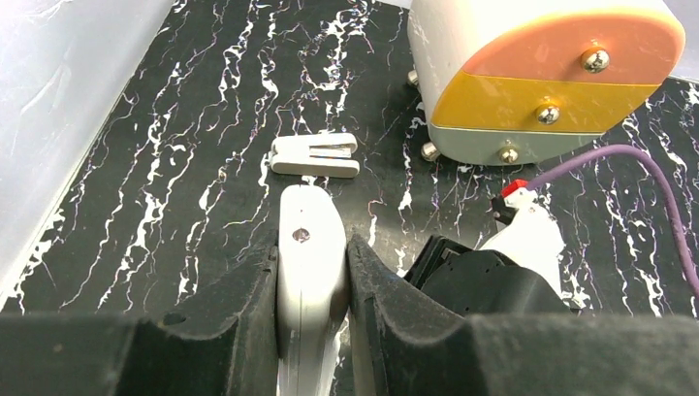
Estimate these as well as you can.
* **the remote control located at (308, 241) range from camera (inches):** 4.7
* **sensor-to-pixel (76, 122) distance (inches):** 18.3
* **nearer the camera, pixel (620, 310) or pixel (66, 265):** pixel (66, 265)
